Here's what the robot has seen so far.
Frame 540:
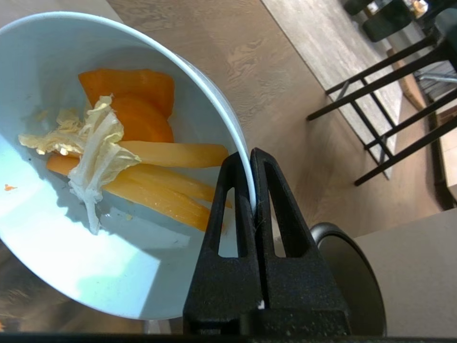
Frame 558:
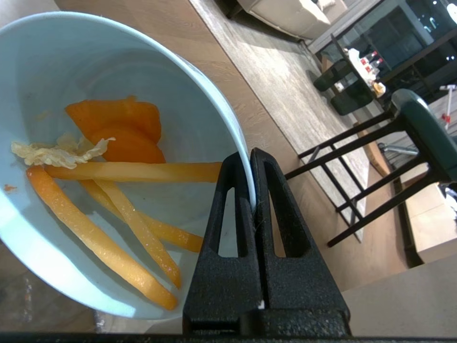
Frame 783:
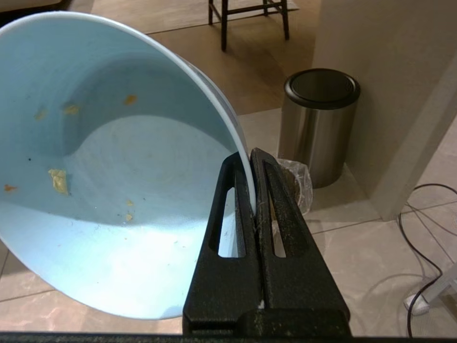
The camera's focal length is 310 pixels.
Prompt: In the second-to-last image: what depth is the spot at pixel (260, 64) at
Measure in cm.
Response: 195.0 cm

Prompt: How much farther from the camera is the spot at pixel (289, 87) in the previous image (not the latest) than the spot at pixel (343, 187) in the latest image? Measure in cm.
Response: 117.4 cm

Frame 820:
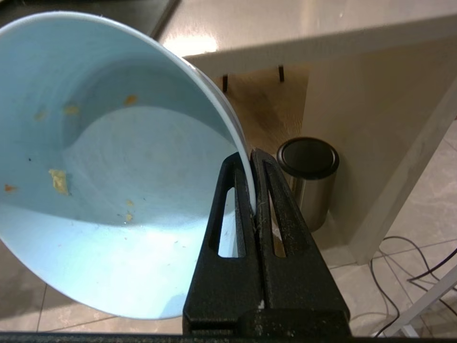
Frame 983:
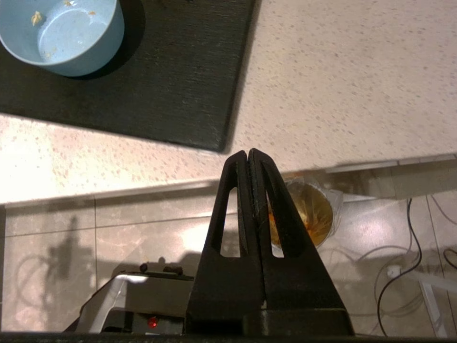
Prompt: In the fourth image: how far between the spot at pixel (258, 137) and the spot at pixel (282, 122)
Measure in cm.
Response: 18.1 cm

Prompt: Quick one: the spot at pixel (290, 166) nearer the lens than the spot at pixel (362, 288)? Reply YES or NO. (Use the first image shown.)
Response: NO

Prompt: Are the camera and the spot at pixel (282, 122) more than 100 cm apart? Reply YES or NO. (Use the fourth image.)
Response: YES

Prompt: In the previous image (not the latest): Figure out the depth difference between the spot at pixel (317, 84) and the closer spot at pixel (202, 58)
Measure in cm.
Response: 72.1 cm

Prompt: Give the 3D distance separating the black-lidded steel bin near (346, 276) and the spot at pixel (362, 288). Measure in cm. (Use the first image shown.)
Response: 3.1 cm

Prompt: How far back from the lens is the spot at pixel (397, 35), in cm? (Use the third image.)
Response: 70.5 cm

